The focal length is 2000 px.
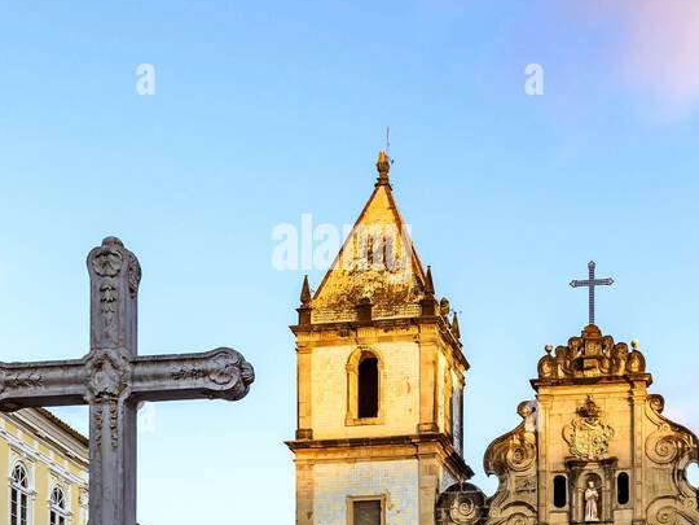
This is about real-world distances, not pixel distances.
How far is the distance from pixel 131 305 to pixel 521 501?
4098cm

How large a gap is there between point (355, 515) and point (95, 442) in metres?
41.5

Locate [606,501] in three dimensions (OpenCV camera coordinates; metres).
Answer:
(6.84, 6.34, 53.17)

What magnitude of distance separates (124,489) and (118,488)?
5 cm

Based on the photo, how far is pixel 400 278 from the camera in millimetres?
56480

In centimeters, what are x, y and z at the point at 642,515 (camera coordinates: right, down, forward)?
(777, 669, 5295)

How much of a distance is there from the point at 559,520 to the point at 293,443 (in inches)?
303

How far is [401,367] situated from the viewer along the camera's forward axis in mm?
54860

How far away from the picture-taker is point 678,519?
52857 millimetres

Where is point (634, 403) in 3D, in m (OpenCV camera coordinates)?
(7.69, 3.80, 53.89)

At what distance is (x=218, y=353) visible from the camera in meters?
13.4

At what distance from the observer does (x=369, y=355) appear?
55.6 metres

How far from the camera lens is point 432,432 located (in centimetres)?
5413

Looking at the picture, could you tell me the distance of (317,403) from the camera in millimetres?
55545

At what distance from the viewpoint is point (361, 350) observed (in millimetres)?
55460

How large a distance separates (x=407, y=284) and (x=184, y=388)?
4289 cm

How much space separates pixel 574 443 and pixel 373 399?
5677mm

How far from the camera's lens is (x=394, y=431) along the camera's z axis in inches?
2148
